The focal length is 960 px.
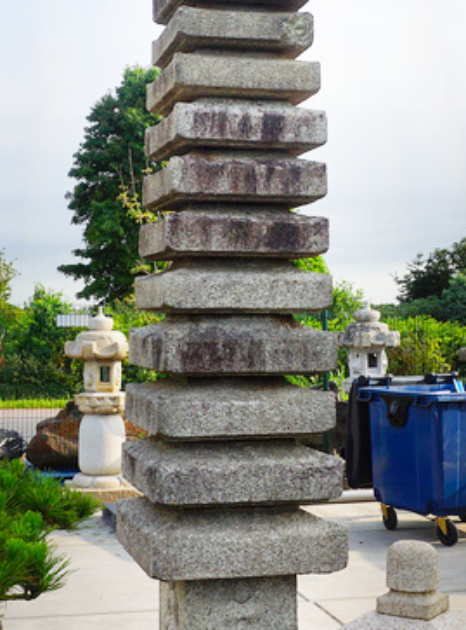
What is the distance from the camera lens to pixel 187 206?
122 inches

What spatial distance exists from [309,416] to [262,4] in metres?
1.37

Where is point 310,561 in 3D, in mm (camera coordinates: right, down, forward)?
(237, 748, 2953)

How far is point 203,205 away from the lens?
3089 millimetres

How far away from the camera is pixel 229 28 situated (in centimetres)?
308

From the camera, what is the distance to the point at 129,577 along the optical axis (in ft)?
22.8

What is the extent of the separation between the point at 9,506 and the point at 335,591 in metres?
3.83

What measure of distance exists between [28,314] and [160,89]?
24062 mm

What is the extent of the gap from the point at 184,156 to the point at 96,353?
6.68m

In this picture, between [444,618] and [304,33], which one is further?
[304,33]

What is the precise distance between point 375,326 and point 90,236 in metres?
19.0

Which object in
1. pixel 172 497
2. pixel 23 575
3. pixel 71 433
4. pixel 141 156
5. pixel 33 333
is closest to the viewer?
pixel 23 575

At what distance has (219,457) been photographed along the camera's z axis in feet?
9.68

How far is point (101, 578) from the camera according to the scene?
22.6ft

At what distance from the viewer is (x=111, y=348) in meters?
9.63

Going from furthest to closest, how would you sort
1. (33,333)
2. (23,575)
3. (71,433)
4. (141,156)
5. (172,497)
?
(141,156) → (33,333) → (71,433) → (172,497) → (23,575)

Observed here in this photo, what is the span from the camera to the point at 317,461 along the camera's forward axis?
300 centimetres

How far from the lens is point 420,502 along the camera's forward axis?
7645 millimetres

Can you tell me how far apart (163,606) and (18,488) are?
0.64 meters

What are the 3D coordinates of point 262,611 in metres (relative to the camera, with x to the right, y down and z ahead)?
(0.09, 0.90, 2.97)

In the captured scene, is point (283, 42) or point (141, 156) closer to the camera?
point (283, 42)

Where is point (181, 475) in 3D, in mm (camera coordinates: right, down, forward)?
(-154, 472, 2865)

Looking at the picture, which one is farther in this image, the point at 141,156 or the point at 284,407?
the point at 141,156
